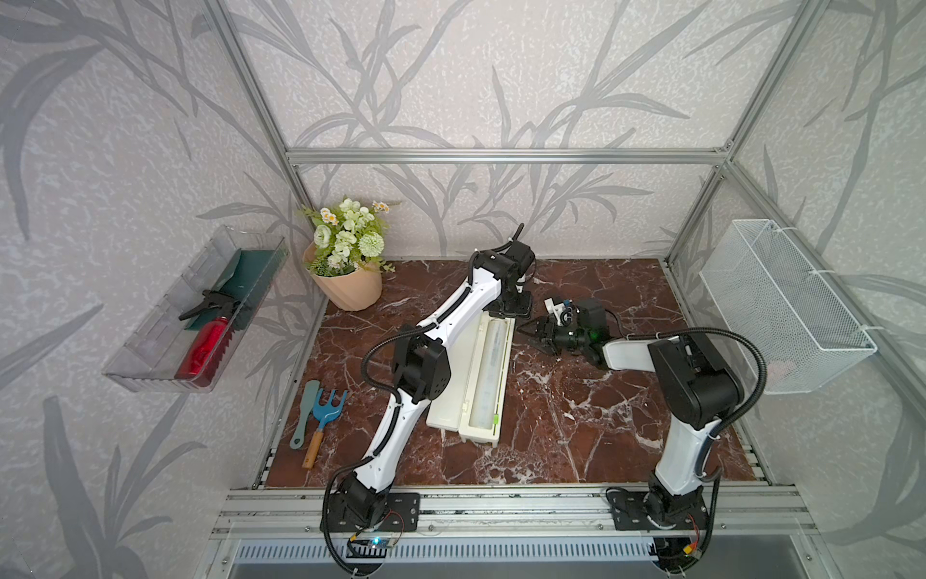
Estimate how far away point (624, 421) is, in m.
0.881
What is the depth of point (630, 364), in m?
0.672
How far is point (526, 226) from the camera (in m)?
1.178
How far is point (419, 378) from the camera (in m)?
0.614
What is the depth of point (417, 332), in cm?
60.7
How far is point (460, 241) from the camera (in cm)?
122.7
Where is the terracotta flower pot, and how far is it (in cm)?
(365, 285), 96.5 cm
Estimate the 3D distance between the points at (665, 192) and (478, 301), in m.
0.771
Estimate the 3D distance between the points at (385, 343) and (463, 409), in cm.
35.1
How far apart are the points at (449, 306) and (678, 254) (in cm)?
95.4
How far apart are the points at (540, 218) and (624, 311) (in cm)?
39.4
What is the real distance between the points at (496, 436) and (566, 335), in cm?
28.4
